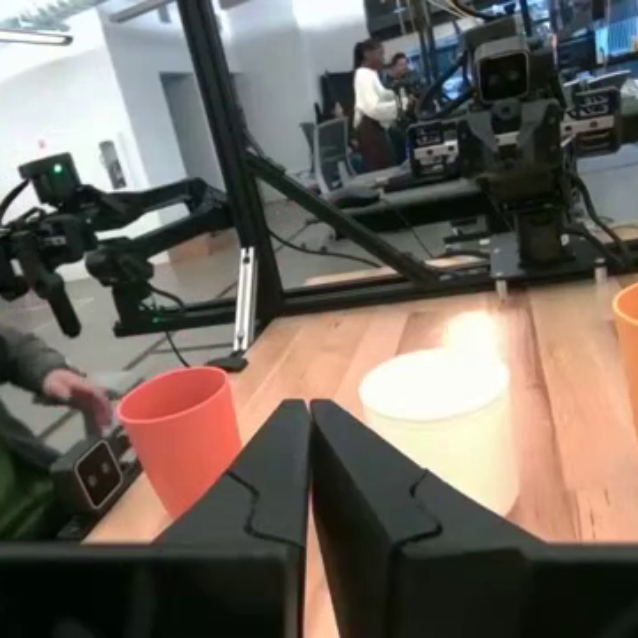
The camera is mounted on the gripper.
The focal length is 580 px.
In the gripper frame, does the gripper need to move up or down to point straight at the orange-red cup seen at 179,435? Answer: Down.
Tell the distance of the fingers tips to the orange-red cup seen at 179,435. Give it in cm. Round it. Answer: Approximately 26 cm.
